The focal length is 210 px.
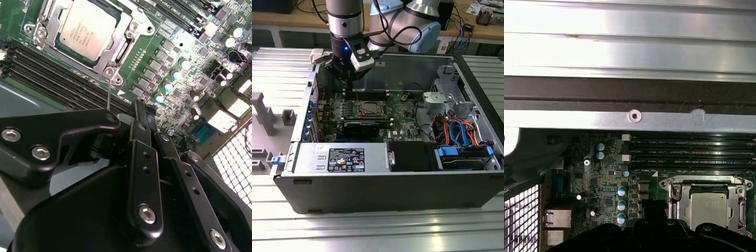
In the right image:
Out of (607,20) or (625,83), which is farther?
(607,20)

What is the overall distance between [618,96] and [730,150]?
187 millimetres

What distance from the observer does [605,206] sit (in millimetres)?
221

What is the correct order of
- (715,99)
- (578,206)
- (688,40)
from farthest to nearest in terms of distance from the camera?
(688,40) → (578,206) → (715,99)

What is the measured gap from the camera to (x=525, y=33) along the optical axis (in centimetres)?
25.4

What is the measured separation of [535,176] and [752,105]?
0.143 m

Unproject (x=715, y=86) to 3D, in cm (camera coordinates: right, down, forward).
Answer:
(3.1, -1.4, 7.3)

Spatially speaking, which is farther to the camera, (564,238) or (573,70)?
(573,70)

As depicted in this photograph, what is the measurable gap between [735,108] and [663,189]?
0.164 m

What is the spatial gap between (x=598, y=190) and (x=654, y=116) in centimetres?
17.0

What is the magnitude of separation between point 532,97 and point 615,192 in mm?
169

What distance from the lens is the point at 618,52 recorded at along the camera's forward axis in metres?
0.250

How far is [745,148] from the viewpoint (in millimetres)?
218

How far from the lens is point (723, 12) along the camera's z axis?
248 millimetres

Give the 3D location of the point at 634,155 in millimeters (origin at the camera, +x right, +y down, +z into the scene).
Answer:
(4, 31, 219)

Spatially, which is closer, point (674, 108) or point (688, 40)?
point (674, 108)

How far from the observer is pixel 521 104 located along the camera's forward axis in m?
0.076

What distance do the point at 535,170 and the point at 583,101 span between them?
9.0 cm

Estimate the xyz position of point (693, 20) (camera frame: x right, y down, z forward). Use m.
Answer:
(0.077, -0.128, 0.248)

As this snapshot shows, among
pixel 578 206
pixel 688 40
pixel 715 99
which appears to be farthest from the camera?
pixel 688 40

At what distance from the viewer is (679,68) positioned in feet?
0.809

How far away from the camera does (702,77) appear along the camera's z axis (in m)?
0.249

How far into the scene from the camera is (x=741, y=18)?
0.247 metres
